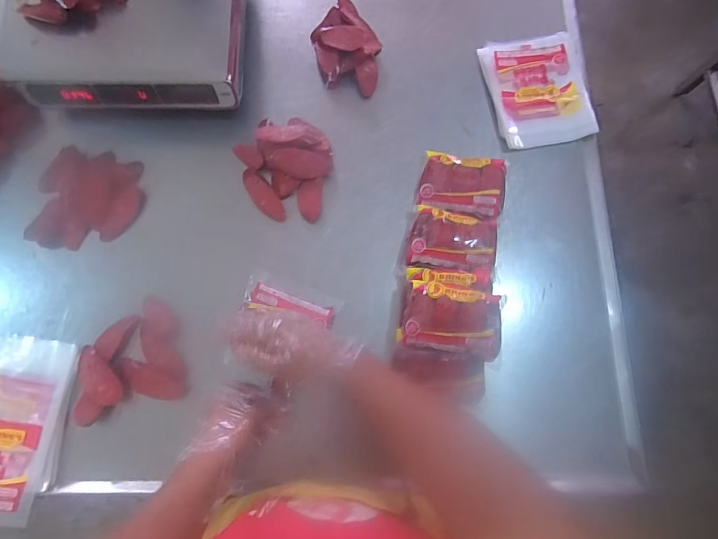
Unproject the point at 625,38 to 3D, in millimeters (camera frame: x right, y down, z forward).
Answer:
(1098, -951, 1683)

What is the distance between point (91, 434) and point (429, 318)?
0.51m

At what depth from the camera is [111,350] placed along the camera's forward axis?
1.996 ft

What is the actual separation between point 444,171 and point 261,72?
1.263ft

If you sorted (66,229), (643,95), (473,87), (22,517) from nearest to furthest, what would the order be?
(22,517) → (66,229) → (473,87) → (643,95)

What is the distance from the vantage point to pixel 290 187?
67.3cm

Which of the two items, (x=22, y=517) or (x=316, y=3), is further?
(x=316, y=3)

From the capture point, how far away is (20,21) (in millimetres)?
614

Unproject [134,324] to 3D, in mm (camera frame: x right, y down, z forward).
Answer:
(-342, 84, 622)

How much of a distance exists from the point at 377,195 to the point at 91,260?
0.47 meters

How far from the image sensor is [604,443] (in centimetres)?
58.9

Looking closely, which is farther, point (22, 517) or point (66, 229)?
point (66, 229)

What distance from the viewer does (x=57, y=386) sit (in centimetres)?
58.5

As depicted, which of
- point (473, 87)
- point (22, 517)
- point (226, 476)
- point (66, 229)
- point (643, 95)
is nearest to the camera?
point (226, 476)

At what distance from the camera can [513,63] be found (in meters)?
0.73

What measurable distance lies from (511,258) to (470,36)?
0.42 m

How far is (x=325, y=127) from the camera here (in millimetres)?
719

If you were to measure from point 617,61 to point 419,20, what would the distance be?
1413mm

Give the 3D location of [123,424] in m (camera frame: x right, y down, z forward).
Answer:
(-0.347, 0.228, 0.604)

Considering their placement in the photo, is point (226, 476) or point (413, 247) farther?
point (413, 247)

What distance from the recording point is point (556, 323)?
64.0cm

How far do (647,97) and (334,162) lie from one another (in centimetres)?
162.1

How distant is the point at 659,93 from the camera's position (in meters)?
1.62
